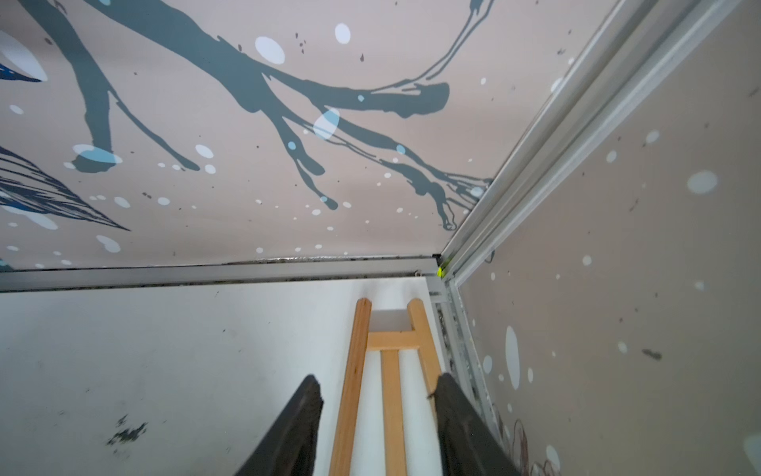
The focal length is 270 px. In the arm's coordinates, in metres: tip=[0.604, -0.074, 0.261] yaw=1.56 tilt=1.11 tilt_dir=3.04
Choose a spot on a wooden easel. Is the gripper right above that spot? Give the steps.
Wooden easel: at (389, 342)
Spot straight below the gripper: (340, 425)
Error right in the image ≈ 0.049 m
Error up in the image ≈ 0.076 m
Image right, in the arm's axes = (cos(yaw), sin(yaw)) = (cos(1.56), sin(1.56)) = (0.011, 1.000)
Image up, in the arm's axes = (-sin(yaw), cos(yaw)) = (-1.000, 0.011)
Move = error right × image right + error up × image up = 0.049 × (0.011, 1.000) + 0.076 × (-1.000, 0.011) = (-0.075, 0.050) m
Target = tip + move = (0.604, -0.074) + (-0.075, 0.050) = (0.529, -0.024) m
Distance to move = √((-0.075)² + 0.050²) = 0.090 m
Lined up (within 0.02 m)? 0.090 ≥ 0.02, so no
